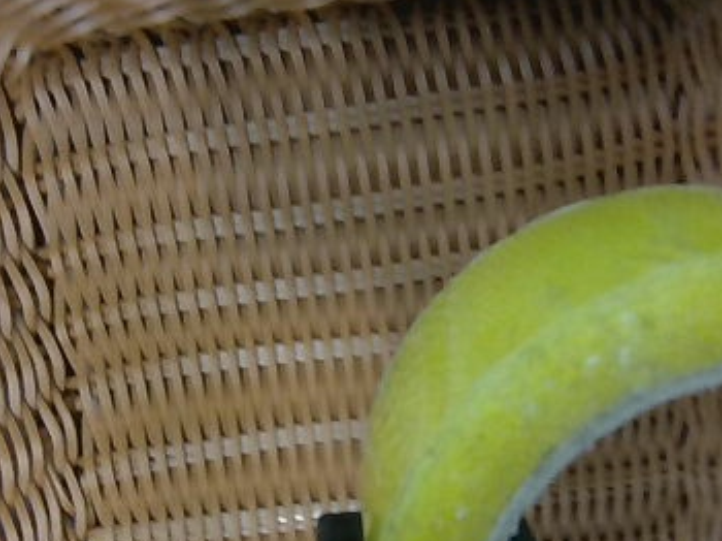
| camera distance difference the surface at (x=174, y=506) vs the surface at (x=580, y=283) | 146 millimetres |
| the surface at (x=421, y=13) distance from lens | 247 millimetres |
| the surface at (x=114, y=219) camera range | 257 millimetres |
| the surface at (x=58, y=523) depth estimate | 263 millimetres |
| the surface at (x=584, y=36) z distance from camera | 247 millimetres |
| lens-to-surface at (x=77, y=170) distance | 256 millimetres |
